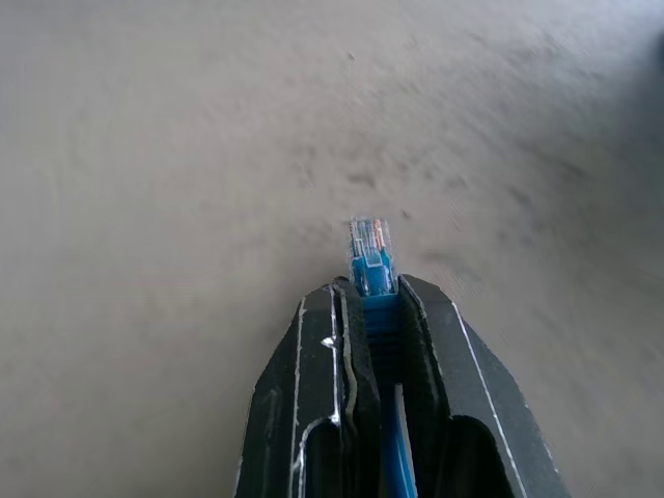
the surface at <510, 81> vs the surface at <407, 255> nearer: surface at <407, 255>
the surface at <580, 40> vs the surface at <605, 430> nearer: surface at <605, 430>
measured depth of the surface at <595, 56> (cm): 13.8
true distance the surface at <510, 81> to the surface at <580, 40> (cm): 3.2
